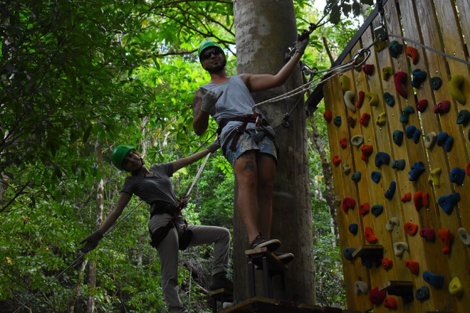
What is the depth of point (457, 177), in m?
2.217
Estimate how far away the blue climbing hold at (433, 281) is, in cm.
229.3
